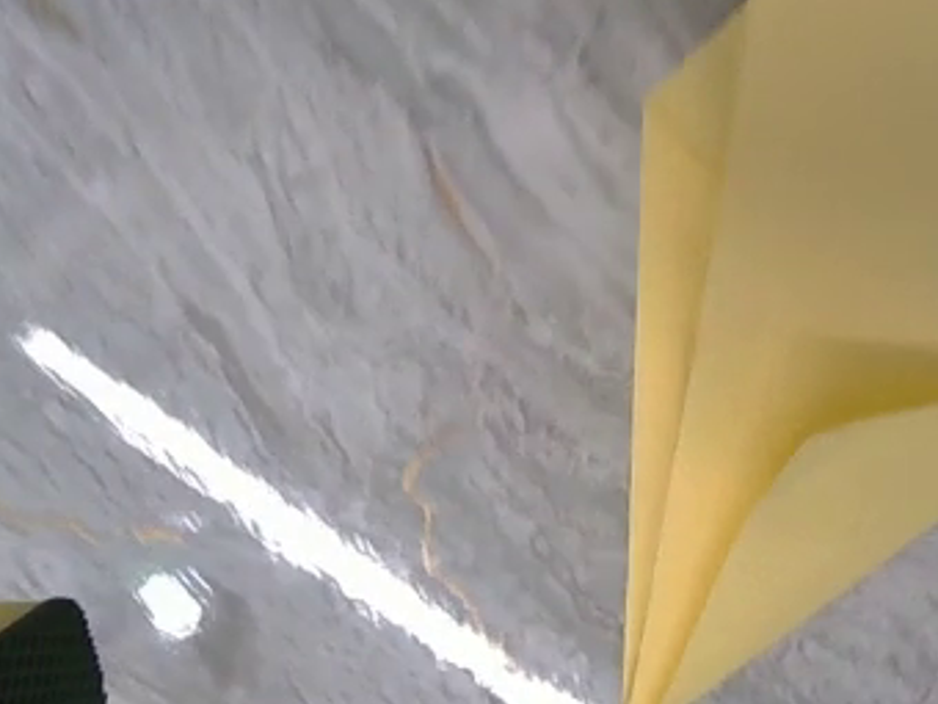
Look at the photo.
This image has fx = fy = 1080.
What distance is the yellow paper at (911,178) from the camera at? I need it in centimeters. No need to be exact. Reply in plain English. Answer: The depth is 19 cm.
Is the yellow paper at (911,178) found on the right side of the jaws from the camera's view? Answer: Yes
